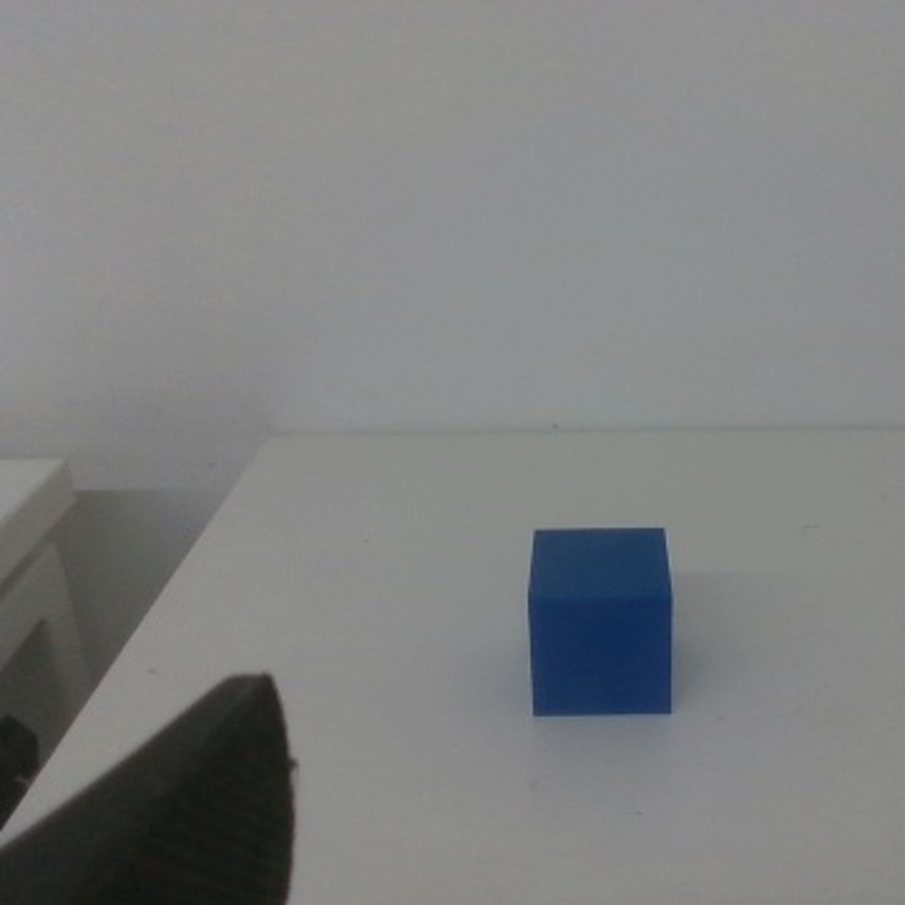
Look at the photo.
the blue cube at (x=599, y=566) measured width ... 2.0 inches
